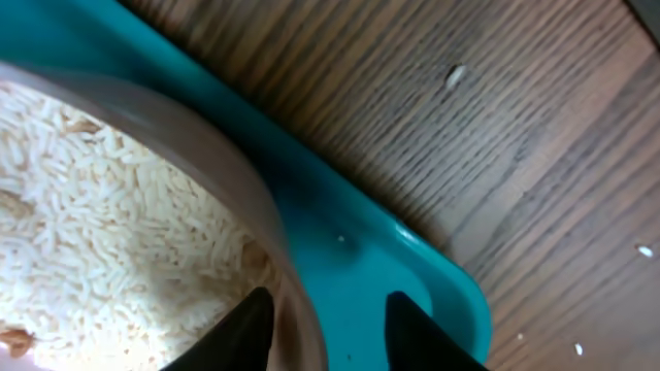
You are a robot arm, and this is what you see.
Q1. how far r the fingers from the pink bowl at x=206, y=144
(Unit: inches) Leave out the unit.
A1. 2.1

